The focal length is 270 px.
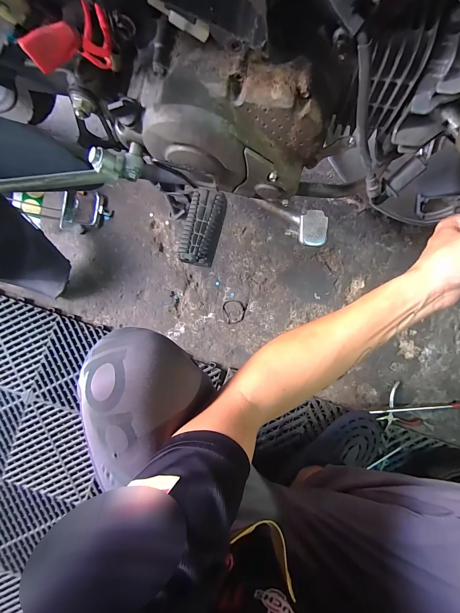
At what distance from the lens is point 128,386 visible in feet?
0.784

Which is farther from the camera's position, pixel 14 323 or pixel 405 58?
pixel 14 323

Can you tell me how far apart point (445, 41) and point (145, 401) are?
0.432m

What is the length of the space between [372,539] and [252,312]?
436mm

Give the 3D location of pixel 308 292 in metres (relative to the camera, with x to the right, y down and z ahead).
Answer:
(0.191, -0.033, 0.643)

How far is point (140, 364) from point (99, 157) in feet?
0.823

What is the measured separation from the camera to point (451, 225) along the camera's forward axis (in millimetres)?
294

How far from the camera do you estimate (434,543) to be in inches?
11.93

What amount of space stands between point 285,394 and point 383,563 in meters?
0.264

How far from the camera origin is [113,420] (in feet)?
0.786

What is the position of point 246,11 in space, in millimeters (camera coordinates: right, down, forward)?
(12, -216, 200)

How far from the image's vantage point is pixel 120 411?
23.9cm

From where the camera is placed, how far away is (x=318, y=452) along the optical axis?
0.590 metres

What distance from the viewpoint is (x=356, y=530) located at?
34.8 cm

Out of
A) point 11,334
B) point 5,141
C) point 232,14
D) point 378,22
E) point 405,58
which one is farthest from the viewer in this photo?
point 11,334

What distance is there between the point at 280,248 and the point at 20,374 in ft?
2.200

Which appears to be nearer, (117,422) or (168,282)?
(117,422)

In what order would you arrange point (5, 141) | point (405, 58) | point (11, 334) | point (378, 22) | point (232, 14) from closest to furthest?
1. point (232, 14)
2. point (378, 22)
3. point (405, 58)
4. point (5, 141)
5. point (11, 334)

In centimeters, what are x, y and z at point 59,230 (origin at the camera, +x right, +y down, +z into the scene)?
(-39.3, -17.4, 62.7)

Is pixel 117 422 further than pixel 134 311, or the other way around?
pixel 134 311

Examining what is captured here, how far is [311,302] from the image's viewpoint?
0.644m

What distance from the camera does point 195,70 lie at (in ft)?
0.859

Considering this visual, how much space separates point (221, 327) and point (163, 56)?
47.4 centimetres
